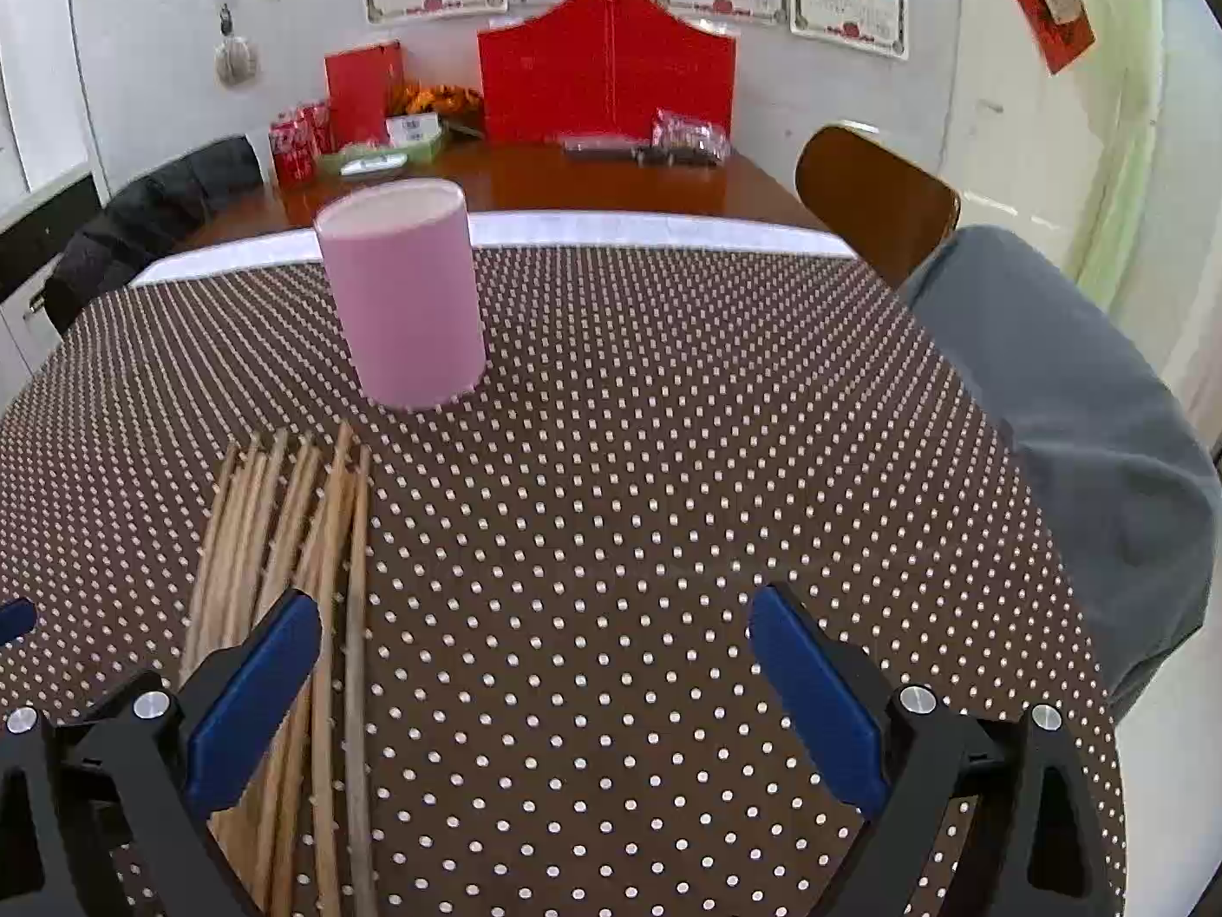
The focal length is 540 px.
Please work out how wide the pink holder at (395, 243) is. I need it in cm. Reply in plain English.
Around 7.5 cm across.
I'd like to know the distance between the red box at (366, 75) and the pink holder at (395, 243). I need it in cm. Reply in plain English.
Just about 77.9 cm.
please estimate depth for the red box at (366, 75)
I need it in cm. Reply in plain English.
About 74.1 cm from the camera.
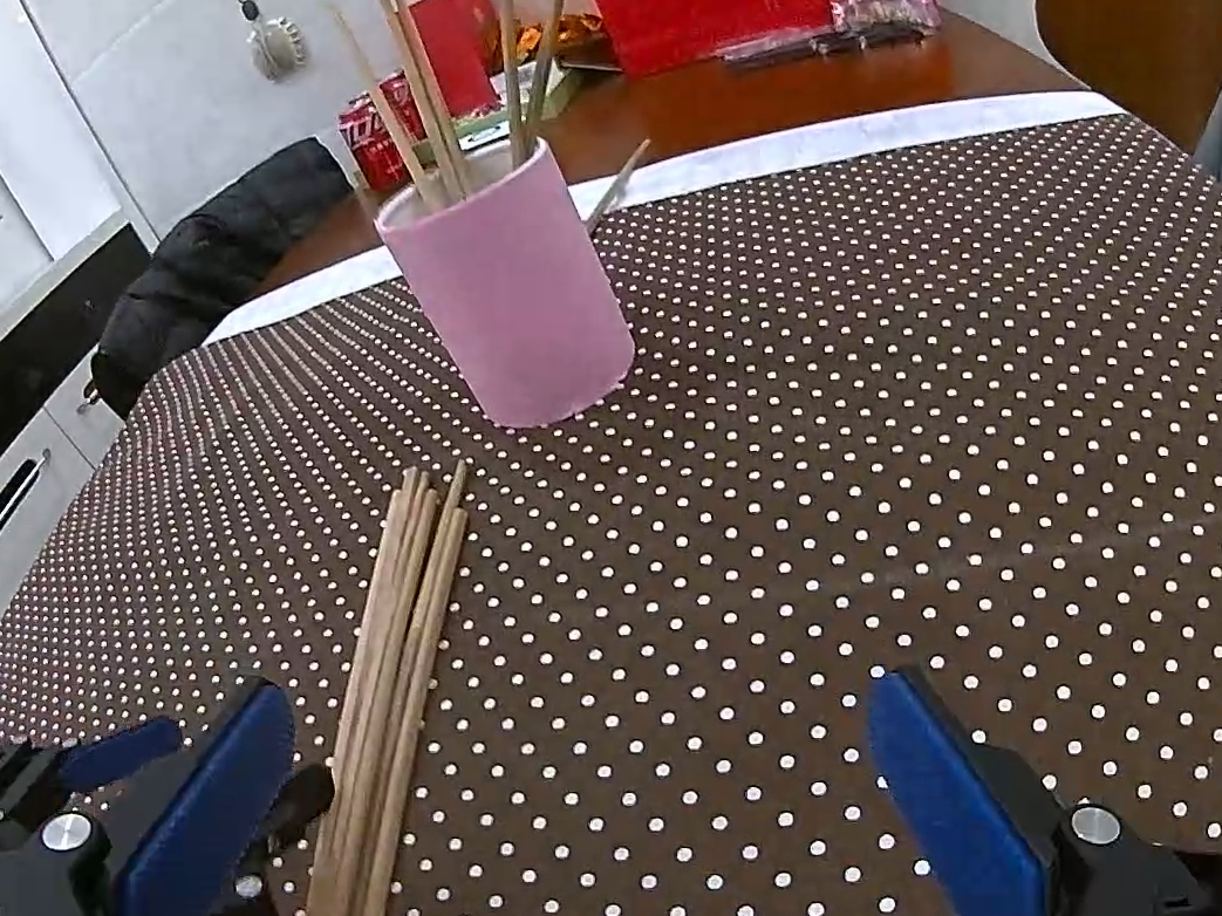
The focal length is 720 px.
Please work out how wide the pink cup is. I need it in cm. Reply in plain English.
Around 7.6 cm across.
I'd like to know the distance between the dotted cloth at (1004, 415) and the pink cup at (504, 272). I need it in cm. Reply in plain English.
Just about 19.8 cm.
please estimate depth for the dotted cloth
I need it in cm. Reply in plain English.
About 22.6 cm from the camera.
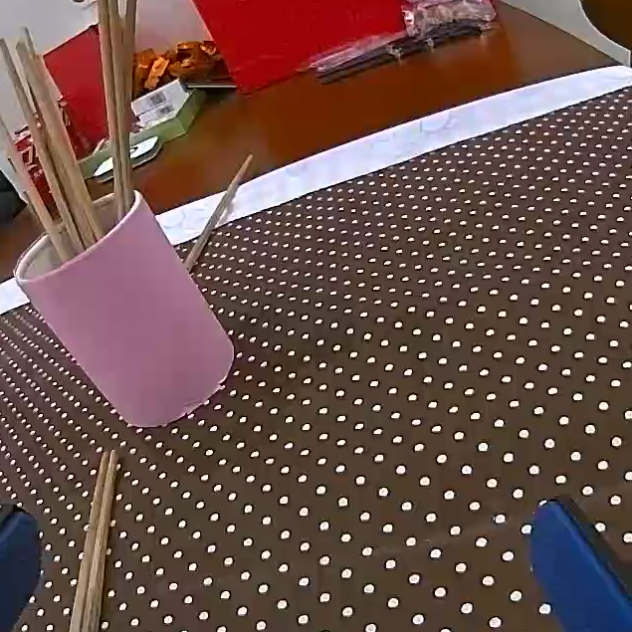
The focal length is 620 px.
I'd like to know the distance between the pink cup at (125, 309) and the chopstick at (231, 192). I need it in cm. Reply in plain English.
Just about 27.2 cm.
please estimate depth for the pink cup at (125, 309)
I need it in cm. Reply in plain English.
About 29.7 cm from the camera.
